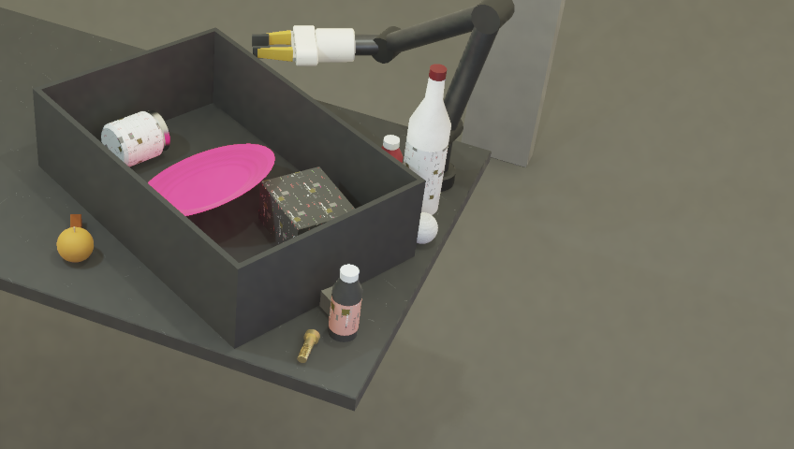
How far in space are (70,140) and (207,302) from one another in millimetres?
412

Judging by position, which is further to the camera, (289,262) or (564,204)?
(564,204)

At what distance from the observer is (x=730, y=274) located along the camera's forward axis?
357.9cm

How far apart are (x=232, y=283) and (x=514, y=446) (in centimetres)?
118.3

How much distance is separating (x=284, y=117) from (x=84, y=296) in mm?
536

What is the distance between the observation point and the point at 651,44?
4.531 meters

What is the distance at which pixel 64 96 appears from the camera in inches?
92.89

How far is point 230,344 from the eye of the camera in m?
2.104

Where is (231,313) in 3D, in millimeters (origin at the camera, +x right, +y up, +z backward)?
(-261, -141, -2063)

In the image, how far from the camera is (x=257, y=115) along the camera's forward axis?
2.530m

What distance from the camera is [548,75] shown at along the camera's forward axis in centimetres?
371.6

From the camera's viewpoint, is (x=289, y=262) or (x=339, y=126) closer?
(x=289, y=262)

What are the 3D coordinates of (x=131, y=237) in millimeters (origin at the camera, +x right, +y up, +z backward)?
(-455, -22, -2233)

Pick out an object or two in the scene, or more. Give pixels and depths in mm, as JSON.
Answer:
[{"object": "jar", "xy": [137, 137], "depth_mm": 2391}, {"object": "plate", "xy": [213, 177], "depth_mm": 2387}]

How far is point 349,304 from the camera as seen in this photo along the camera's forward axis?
2.089 m

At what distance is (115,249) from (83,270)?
0.076 meters

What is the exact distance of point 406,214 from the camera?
2.241m
